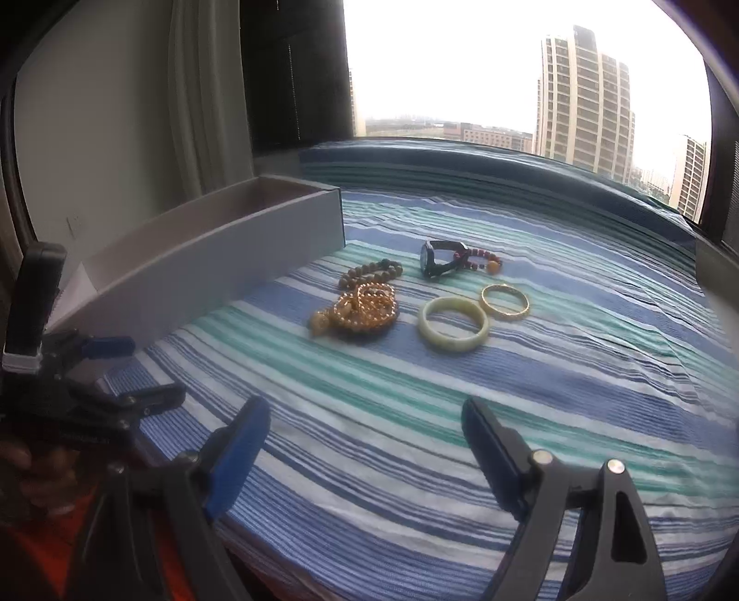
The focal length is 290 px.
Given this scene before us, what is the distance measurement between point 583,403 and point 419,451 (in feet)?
0.54

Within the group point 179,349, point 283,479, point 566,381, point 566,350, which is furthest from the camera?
point 179,349

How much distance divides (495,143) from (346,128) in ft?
1.58

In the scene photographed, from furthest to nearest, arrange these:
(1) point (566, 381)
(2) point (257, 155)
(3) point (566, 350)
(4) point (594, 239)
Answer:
(2) point (257, 155)
(4) point (594, 239)
(3) point (566, 350)
(1) point (566, 381)

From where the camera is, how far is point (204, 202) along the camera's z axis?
0.51 metres

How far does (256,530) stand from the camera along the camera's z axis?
0.14 metres

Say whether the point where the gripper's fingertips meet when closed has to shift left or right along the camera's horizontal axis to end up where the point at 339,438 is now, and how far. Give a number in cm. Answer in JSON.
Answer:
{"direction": "left", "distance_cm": 2.1}

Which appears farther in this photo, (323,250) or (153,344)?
(323,250)

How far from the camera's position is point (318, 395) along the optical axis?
235 mm

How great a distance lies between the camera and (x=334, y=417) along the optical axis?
21.8 centimetres

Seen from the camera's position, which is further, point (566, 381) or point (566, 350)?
point (566, 350)

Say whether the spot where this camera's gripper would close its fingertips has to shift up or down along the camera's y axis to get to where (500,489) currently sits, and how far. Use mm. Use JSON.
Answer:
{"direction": "down", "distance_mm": 18}

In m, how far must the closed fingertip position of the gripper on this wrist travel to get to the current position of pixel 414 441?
0.10

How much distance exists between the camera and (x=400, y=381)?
0.24 meters

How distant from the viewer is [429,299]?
0.33 metres

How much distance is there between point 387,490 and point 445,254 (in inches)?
13.49

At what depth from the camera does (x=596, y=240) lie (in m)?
0.47

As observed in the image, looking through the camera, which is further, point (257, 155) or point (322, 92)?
point (257, 155)

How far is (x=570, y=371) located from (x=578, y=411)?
0.05 meters

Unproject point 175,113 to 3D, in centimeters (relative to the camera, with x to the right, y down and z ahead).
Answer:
(-66.3, -71.2, 62.9)

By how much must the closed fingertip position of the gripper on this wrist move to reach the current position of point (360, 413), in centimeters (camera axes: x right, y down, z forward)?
(-0.5, 4.0, 9.1)

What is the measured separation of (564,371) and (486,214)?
42.9 cm

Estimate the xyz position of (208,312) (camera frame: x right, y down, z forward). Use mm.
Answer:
(-210, -7, 340)

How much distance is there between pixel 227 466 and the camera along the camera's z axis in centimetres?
7.2

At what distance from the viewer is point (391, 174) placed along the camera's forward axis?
697 mm

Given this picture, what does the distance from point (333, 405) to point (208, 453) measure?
161mm

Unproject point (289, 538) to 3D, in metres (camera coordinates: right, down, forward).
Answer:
(-0.050, 0.145, 0.142)
